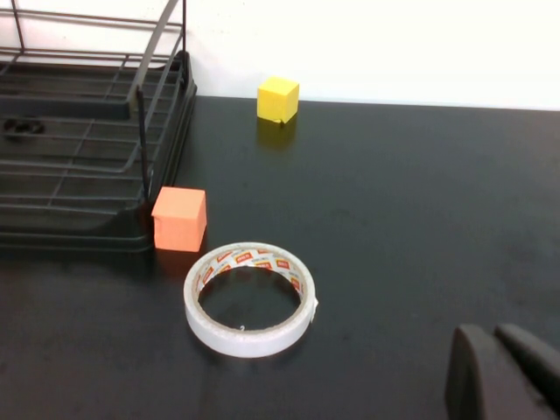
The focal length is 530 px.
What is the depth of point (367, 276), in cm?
44.0
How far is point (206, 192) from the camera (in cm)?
50.6
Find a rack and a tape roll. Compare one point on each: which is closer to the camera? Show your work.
Rack: pixel (103, 177), depth ≈ 48.0 cm
Tape roll: pixel (255, 343), depth ≈ 36.3 cm
Depths: 36.3 < 48.0
Answer: tape roll
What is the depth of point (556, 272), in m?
0.46
